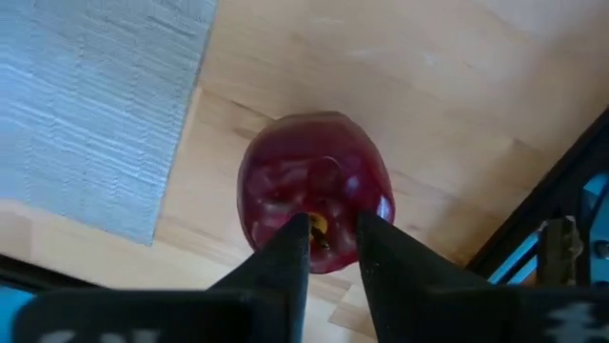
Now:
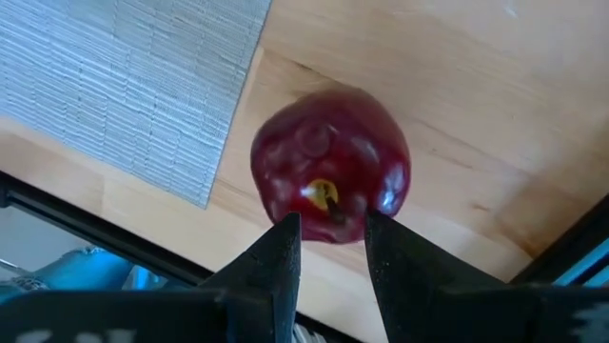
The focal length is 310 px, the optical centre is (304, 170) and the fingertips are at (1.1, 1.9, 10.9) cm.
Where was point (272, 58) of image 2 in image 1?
[211, 98]
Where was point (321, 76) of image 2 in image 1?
[260, 115]
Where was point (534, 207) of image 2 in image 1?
[459, 224]
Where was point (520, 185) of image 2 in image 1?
[447, 206]
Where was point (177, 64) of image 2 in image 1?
[109, 104]
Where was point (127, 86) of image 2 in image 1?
[54, 126]
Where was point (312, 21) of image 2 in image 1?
[248, 63]
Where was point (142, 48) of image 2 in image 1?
[68, 88]
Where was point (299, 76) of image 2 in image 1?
[239, 115]
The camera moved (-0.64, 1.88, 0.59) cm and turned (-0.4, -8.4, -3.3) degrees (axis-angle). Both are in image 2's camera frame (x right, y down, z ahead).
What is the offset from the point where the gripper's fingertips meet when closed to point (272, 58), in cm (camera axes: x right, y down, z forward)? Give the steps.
Match in image 1: (211, 98)
Lens distortion: small
Corrected for the turn = (211, 98) rotated by (0.4, 8.4, 3.3) degrees = (263, 94)
Disparity in y = 94 - 58 = 36 px
Pixels from centre = 94 - 170 = -76 px
Depth = (focal length × move down - pixels from centre × move ahead) / disparity = (310 × 1.88 - (-76) × 0.59) / 36 = (582.8 - (-44.84)) / 36 = 627.64 / 36 = 17.4 cm
Right of the camera = (x - centre x) × depth / focal length = (272 - 304) × 17.4 / 310 = -1.8 cm
Down from the camera = (y - centre y) × depth / focal length = (58 - 170) × 17.4 / 310 = -6.3 cm
Offset = (right, down, depth) - fingertips = (-1.8, -6.3, 17.4) - (1.1, 1.9, 10.9) = (-2.9, -8.2, 6.5) cm
Between the fingers? no
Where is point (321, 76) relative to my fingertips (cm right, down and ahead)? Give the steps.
Match in image 1: (260, 115)
Lens distortion: small
Corrected for the turn = (260, 115) rotated by (0.4, 8.4, 3.3) degrees = (309, 112)
Disparity in y = 112 - 76 = 36 px
Pixels from centre = 112 - 170 = -58 px
Depth = (focal length × move down - pixels from centre × move ahead) / disparity = (310 × 1.88 - (-58) × 0.59) / 36 = (582.8 - (-34.22)) / 36 = 617.02 / 36 = 17.1 cm
Right of the camera = (x - centre x) × depth / focal length = (321 - 304) × 17.1 / 310 = 0.9 cm
Down from the camera = (y - centre y) × depth / focal length = (76 - 170) × 17.1 / 310 = -5.2 cm
Offset = (right, down, depth) - fingertips = (0.9, -5.2, 17.1) - (1.1, 1.9, 10.9) = (-0.2, -7.1, 6.2) cm
Between the fingers? no
